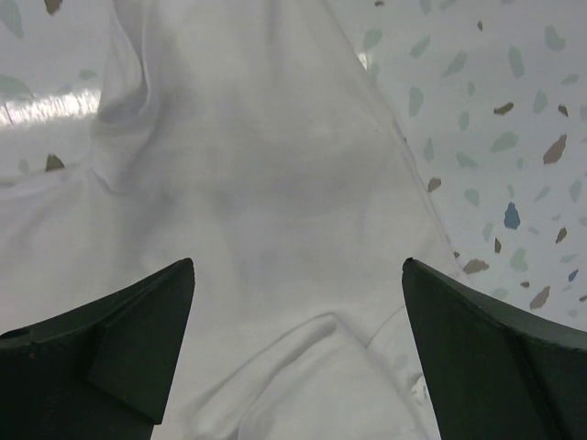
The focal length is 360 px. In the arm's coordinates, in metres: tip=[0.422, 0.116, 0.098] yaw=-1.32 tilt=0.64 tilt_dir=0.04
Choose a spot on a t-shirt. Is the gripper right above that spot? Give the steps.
T-shirt: at (248, 182)
Going straight down, the gripper lands at: (277, 221)
Offset right in the image: about -0.018 m
Offset up in the image: about 0.025 m
Image right, in the arm's axes = (cos(yaw), sin(yaw)) = (cos(-1.32), sin(-1.32)) = (0.248, -0.969)
Image up, in the arm's axes = (-sin(yaw), cos(yaw)) = (0.969, 0.248)
Move = offset right * image right + offset up * image up = -0.018 * (0.248, -0.969) + 0.025 * (0.969, 0.248) = (0.020, 0.024) m
Goal = tip + move = (0.422, 0.116) + (0.020, 0.024) = (0.442, 0.140) m
Distance to move = sqrt(0.020^2 + 0.024^2) = 0.031 m
Lined up (within 0.02 m)? 0.031 >= 0.02, so no
